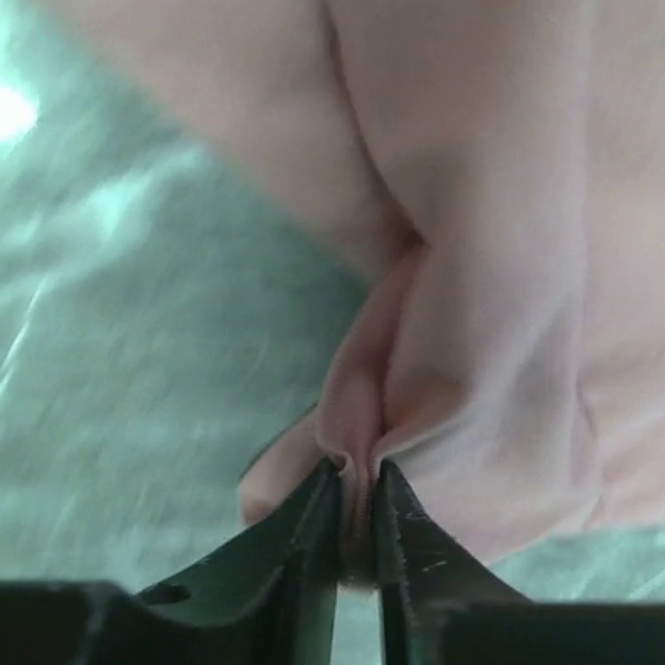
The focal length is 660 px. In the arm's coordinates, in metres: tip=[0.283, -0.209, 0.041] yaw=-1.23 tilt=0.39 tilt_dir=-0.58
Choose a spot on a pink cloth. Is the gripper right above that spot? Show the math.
Pink cloth: at (640, 324)
Where the gripper would land: (358, 473)
Offset right in the picture ≈ 0.090 m
Offset up in the picture ≈ 0.008 m
Picture right, in the arm's axes = (cos(yaw), sin(yaw)) = (cos(-1.23), sin(-1.23)) = (0.334, -0.942)
Picture up, in the arm's axes = (-sin(yaw), cos(yaw)) = (0.942, 0.334)
Move = offset right × picture right + offset up × picture up = 0.090 × (0.334, -0.942) + 0.008 × (0.942, 0.334) = (0.038, -0.082) m
Target = tip + move = (0.283, -0.209) + (0.038, -0.082) = (0.321, -0.291) m
Distance to move = √(0.038² + (-0.082)²) = 0.090 m
Lined up (within 0.02 m)? 0.090 ≥ 0.02, so no
